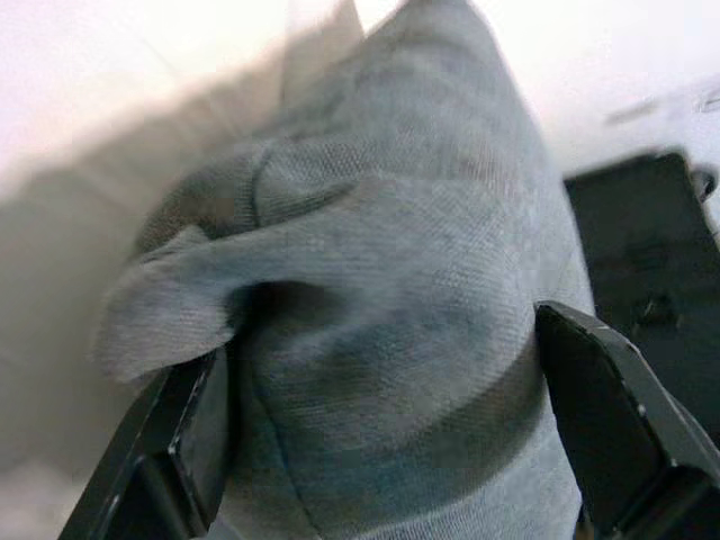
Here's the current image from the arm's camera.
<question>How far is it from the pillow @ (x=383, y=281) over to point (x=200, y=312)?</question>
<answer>Roughly 3.0 cm in a straight line.</answer>
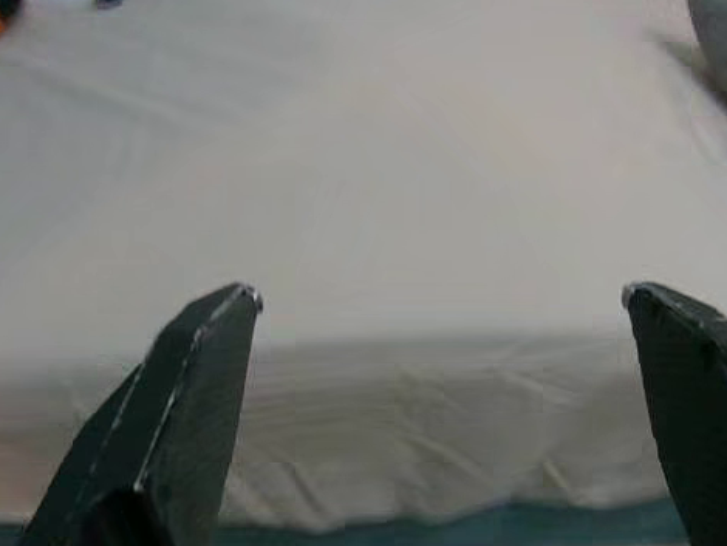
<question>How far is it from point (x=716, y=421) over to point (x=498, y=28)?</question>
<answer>Roughly 82.3 cm in a straight line.</answer>
